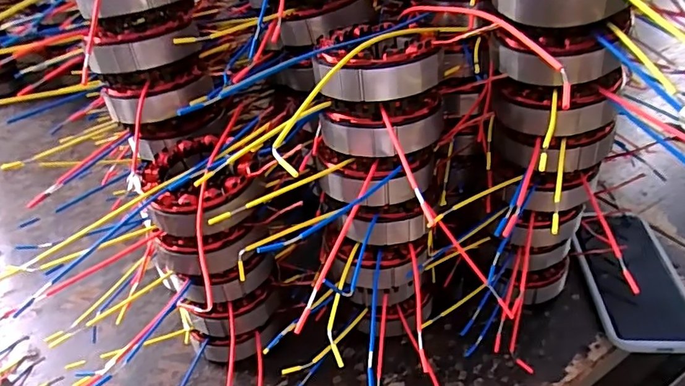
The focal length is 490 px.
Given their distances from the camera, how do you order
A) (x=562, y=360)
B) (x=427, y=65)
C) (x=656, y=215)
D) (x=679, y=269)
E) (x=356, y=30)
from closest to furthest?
(x=427, y=65)
(x=356, y=30)
(x=562, y=360)
(x=679, y=269)
(x=656, y=215)

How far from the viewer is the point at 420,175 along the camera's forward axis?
363 mm

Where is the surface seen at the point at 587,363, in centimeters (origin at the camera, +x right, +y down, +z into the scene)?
(20.6, 14.3, 41.6)

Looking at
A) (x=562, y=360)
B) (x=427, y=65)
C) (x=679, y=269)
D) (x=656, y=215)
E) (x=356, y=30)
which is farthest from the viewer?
(x=656, y=215)

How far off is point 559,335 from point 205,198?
0.328m

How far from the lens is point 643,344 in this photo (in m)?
0.414

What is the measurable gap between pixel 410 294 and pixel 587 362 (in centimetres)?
15.7

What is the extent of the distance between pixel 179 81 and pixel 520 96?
259 mm

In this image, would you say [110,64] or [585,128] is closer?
[585,128]

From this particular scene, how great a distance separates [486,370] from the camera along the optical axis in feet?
1.376

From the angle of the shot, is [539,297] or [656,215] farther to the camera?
[656,215]

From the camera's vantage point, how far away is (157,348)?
45.9cm

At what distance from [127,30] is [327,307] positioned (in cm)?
28.9

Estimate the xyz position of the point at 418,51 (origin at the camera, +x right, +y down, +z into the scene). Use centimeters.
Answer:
(4.7, -8.7, 30.5)

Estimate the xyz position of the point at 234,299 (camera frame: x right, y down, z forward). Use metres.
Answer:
(-0.087, 0.085, 0.395)

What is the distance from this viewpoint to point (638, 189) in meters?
0.583

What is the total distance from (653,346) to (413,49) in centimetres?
32.3

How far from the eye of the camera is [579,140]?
34.9 cm

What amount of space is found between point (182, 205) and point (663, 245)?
469mm

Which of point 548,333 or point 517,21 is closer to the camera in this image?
point 517,21

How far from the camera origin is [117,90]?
390mm

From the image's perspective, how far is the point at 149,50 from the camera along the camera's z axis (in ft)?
1.248

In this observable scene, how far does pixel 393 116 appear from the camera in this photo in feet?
1.048
